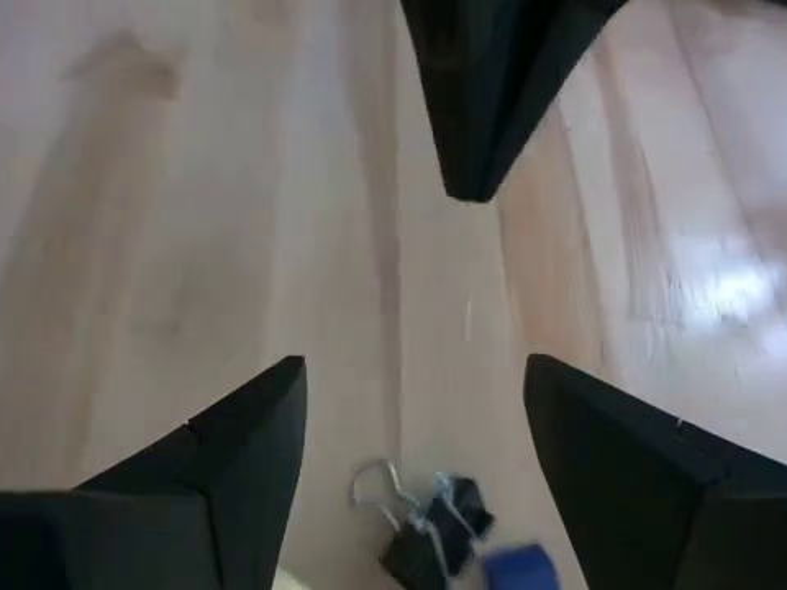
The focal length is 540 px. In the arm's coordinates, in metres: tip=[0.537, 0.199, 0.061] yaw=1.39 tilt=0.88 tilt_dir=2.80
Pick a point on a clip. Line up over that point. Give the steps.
Clip: at (420, 517)
Going straight down, the gripper lands at: (366, 458)
Offset right in the image ≈ 0.017 m
Offset up in the image ≈ -0.016 m
Image right, in the arm's axes = (cos(yaw), sin(yaw)) = (cos(1.39), sin(1.39)) = (0.180, 0.984)
Image up, in the arm's axes = (-sin(yaw), cos(yaw)) = (-0.984, 0.180)
Move = offset right * image right + offset up * image up = 0.017 * (0.180, 0.984) + (-0.016) * (-0.984, 0.180) = (0.019, 0.014) m
New position = tip + move = (0.537, 0.199) + (0.019, 0.014) = (0.556, 0.213) m
Distance to move = sqrt(0.019^2 + 0.014^2) = 0.024 m
Lined up to begin with (within 0.02 m)? 0.024 >= 0.02, so no
